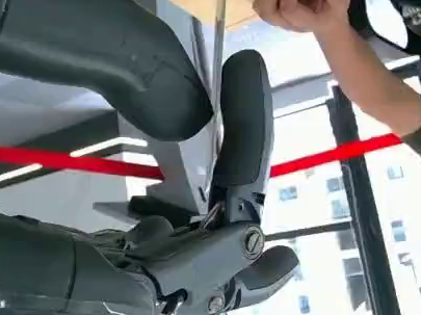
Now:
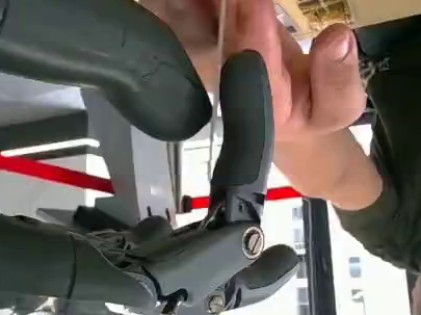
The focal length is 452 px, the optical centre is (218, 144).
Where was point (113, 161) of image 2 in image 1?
[156, 147]
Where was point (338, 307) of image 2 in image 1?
[392, 271]
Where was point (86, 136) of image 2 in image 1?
[120, 135]
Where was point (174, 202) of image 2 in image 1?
hidden
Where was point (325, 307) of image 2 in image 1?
[379, 273]
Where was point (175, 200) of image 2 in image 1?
hidden
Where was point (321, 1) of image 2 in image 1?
out of view
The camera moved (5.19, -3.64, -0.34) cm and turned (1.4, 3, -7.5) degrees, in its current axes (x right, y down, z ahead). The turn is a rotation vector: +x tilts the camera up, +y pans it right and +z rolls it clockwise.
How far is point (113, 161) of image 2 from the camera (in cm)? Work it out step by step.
In image 1: (156, 147)
Lens distortion: small
With the camera's turn undone = (156, 147) rotated by (-1.4, -3, 7.5) degrees = (131, 148)
Disparity in x = 131 - 113 = 18 px
Pixels from centre = 131 - 218 = -87 px
Depth = (focal length * move right - pixels from centre * move ahead) / disparity = (452 * 5.19 - (-87) * (-0.34)) / 18 = (2345.88 - 29.58) / 18 = 2316.3 / 18 = 128.7 cm
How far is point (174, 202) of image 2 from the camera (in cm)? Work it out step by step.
In image 1: hidden, so can't triangulate
Depth: about 145.1 cm
